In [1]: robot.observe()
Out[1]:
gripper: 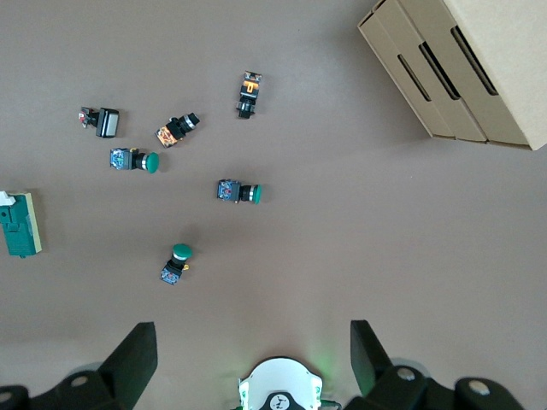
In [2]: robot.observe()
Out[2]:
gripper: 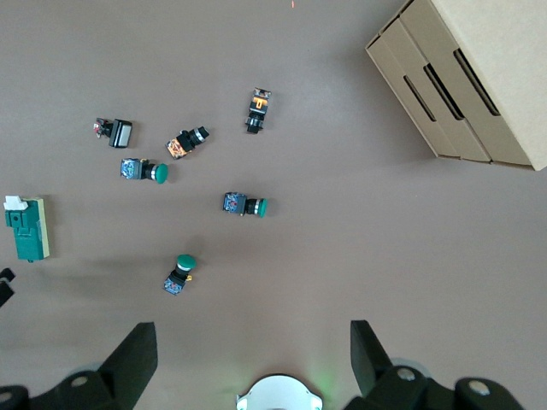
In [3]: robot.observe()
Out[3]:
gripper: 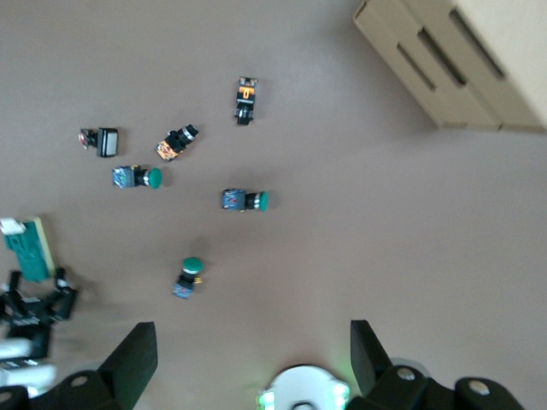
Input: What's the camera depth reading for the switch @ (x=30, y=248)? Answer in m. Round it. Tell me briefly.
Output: Estimated at 0.62 meters.
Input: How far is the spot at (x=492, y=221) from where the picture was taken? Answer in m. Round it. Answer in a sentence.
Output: It's about 0.62 meters away.
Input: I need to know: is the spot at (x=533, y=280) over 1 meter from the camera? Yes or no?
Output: No.
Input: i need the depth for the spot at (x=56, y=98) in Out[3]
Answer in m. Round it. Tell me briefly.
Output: 0.58 meters, roughly.
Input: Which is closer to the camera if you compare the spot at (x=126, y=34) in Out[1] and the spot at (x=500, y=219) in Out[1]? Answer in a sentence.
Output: I'd say the spot at (x=126, y=34) in Out[1].
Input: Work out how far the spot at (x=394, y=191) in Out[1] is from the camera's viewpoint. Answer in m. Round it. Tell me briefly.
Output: Maybe 0.64 meters.
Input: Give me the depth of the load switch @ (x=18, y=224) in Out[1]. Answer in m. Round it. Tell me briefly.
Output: Maybe 0.61 meters.
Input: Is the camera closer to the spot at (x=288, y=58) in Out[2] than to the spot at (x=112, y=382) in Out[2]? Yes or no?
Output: No.
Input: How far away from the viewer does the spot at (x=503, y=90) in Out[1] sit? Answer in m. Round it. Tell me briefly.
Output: Looks like 0.35 meters.
